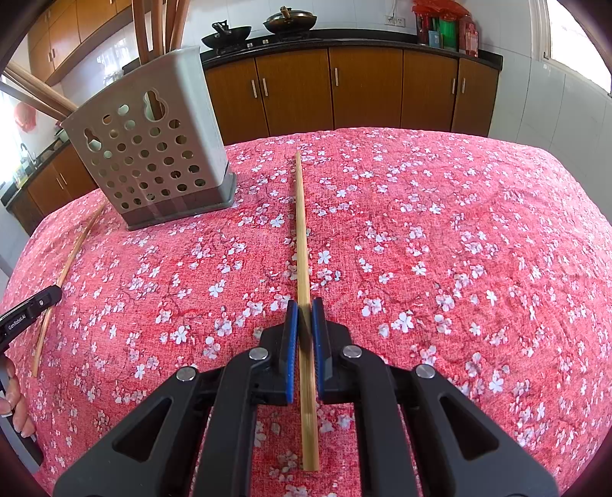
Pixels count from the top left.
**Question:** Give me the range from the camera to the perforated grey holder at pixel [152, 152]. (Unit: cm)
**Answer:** Roughly 15.0 cm from the viewpoint.

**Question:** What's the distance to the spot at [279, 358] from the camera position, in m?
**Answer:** Maybe 0.079 m.

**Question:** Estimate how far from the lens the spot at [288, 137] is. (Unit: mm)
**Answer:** 286 mm or so.

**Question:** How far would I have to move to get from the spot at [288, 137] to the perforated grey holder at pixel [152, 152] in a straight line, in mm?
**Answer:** Around 183 mm, point to point.

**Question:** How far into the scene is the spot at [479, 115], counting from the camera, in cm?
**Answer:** Maybe 110.0 cm.

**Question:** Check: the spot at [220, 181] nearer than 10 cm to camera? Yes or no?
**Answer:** No.

